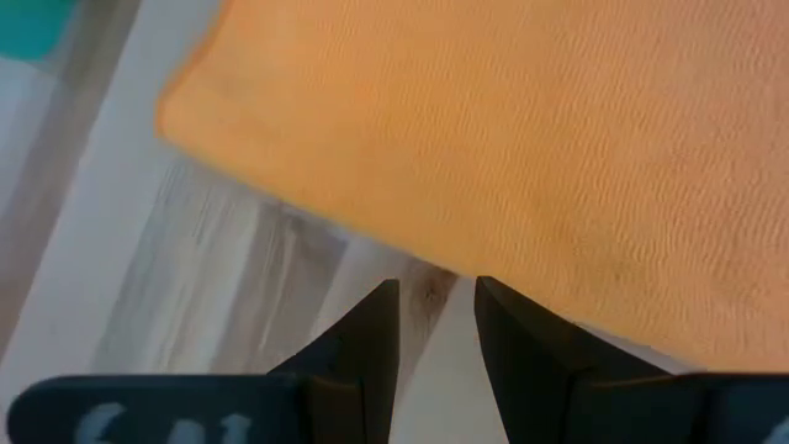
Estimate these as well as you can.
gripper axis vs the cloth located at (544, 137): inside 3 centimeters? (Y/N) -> N
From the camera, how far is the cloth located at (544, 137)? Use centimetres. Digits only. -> 13.6
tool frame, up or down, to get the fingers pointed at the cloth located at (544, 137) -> up
